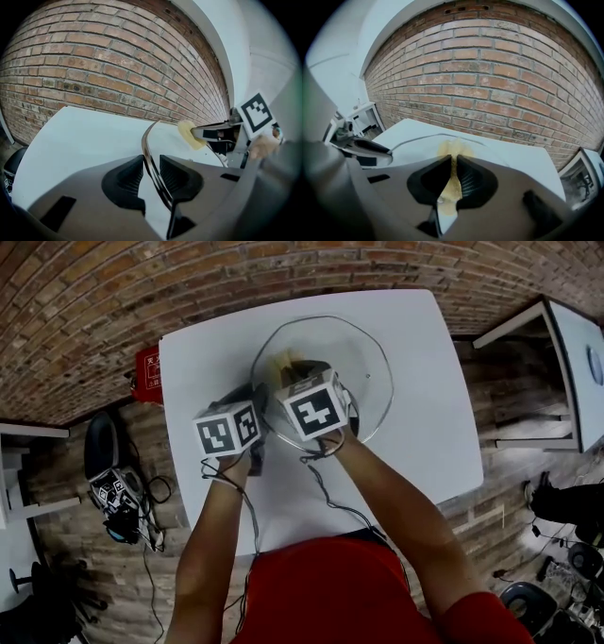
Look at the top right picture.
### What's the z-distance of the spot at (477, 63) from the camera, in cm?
25.2 centimeters.

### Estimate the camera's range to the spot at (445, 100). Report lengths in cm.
It's roughly 39.1 centimeters from the lens.

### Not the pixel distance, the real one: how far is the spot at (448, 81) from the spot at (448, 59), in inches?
Somewhere around 4.4 inches.

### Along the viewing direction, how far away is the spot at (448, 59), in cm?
It's 28.1 centimeters away.

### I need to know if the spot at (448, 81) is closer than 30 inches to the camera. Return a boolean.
true

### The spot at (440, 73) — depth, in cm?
Somewhere near 33.0 centimeters.

